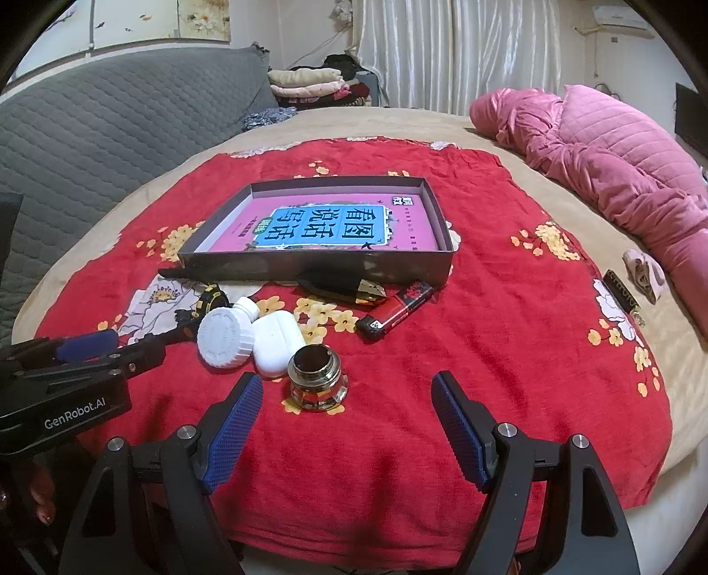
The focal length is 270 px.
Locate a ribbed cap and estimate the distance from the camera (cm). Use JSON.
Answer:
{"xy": [226, 339], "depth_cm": 19.8}

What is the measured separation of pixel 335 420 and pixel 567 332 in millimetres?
232

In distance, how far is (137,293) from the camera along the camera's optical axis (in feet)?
0.879

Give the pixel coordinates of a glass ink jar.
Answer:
(317, 376)

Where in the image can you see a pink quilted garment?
(620,177)

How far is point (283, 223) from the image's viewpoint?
0.362 m

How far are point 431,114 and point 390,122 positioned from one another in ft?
1.598

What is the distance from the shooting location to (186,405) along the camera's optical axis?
177mm

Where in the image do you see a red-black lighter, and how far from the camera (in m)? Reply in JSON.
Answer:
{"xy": [396, 310], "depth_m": 0.232}

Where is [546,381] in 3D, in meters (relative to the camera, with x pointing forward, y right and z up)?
(0.174, 0.161, -0.063)

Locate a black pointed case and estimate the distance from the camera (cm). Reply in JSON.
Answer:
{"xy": [341, 285], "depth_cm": 24.5}

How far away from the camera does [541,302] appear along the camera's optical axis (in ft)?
0.771

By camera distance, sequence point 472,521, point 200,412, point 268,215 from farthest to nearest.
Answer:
1. point 268,215
2. point 200,412
3. point 472,521

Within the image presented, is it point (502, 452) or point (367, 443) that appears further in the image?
point (367, 443)

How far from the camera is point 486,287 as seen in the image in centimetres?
25.6

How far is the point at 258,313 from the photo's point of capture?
9.45 inches

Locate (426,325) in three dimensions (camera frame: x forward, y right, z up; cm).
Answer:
(22.8, 6.7, -1.9)

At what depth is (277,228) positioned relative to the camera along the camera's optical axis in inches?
13.95

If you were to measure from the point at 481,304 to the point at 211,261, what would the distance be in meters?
0.283

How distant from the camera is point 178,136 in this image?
768 mm

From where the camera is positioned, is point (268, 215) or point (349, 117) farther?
point (349, 117)

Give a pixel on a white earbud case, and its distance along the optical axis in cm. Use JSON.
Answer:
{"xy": [277, 339], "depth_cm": 21.2}

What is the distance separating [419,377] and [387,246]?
6.44 inches
